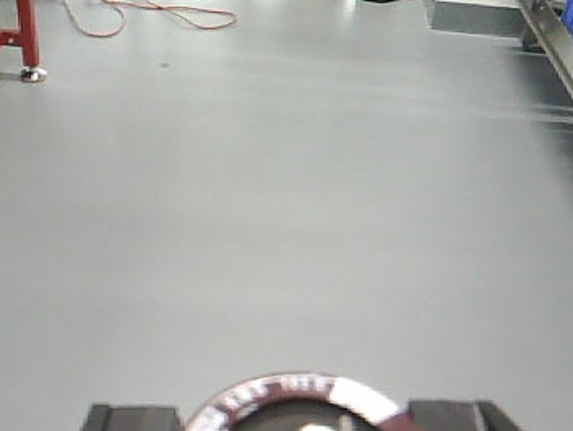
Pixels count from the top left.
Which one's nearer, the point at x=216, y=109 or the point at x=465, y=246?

point at x=465, y=246

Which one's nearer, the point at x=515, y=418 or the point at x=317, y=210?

point at x=515, y=418

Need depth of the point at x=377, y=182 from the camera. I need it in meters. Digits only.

2.16

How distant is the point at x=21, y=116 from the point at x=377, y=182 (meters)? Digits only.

1.03

